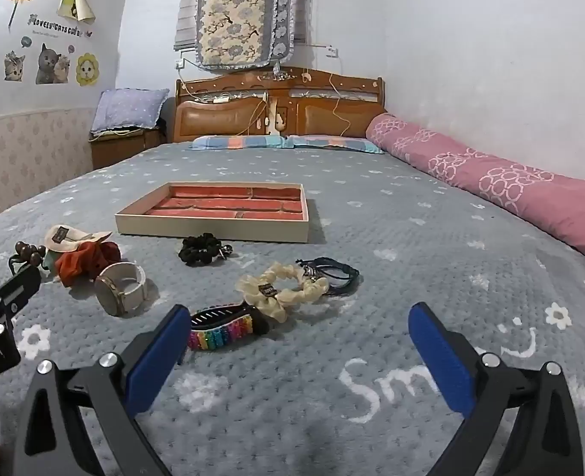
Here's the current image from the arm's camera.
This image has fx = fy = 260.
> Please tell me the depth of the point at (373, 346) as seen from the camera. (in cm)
20.0 cm
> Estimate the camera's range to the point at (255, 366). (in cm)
18.2 cm
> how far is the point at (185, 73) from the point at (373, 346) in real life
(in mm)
2467 mm
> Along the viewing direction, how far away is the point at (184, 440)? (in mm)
119 mm
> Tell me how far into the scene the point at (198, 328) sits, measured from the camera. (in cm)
19.3 cm
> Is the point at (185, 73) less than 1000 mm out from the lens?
no
